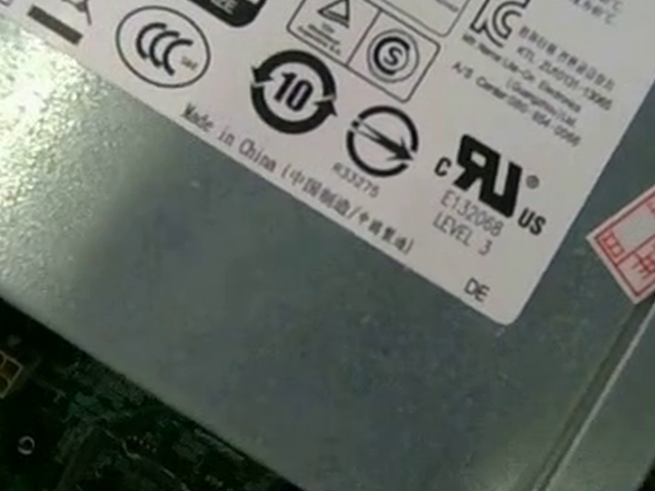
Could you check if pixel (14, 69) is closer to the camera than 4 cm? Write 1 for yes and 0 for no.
0

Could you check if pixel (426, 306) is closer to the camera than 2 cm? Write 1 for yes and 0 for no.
0

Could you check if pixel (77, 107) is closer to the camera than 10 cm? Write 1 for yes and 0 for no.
1

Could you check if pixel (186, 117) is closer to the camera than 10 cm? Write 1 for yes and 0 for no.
1

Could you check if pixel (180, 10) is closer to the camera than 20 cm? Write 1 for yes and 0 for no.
1

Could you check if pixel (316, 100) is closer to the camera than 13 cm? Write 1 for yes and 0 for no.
1

